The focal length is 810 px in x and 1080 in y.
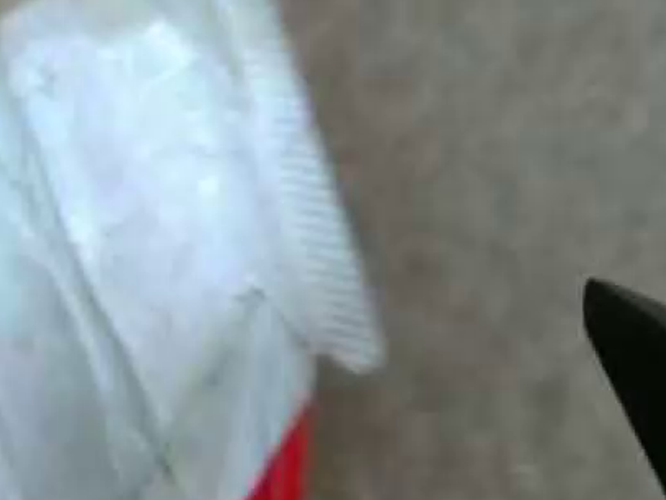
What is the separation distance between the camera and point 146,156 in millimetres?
119

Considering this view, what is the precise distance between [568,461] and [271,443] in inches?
2.69

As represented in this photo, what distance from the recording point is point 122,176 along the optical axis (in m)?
0.117

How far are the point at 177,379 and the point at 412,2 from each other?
78 mm

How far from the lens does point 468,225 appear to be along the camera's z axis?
161 millimetres

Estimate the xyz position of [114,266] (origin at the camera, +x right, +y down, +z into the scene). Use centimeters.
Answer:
(-3.2, 0.2, 11.4)

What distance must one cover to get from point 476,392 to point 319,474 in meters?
0.033

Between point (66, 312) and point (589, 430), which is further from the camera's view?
point (589, 430)

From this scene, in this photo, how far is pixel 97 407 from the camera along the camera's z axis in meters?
0.112

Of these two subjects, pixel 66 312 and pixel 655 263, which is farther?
pixel 655 263

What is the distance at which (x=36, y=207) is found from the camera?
0.112 m

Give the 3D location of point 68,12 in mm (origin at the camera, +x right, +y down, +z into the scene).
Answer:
(-40, -27, 116)

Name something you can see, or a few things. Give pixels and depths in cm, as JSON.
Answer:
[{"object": "packet", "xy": [36, 315], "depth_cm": 11.1}]

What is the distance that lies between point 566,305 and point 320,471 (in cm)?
5.7

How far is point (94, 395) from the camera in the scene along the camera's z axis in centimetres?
11.2

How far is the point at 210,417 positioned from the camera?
117 millimetres

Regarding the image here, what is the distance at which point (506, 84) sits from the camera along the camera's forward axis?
16.8 centimetres
